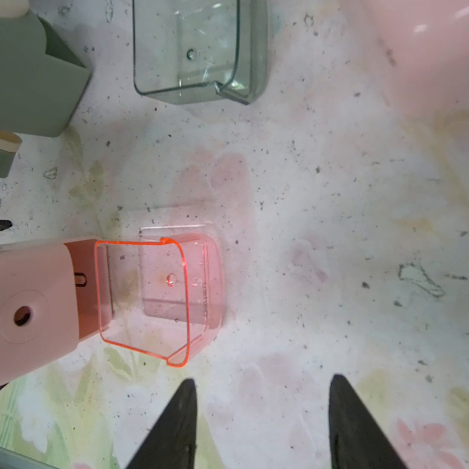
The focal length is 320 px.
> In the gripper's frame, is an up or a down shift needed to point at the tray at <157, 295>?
down
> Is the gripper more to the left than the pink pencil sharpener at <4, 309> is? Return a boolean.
false
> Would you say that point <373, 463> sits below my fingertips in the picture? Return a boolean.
true
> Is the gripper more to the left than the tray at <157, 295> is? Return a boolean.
false
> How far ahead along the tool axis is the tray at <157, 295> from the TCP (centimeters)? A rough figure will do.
9 centimeters
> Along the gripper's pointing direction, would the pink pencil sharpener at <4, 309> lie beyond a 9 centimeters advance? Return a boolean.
false
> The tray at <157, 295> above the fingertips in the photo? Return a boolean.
true
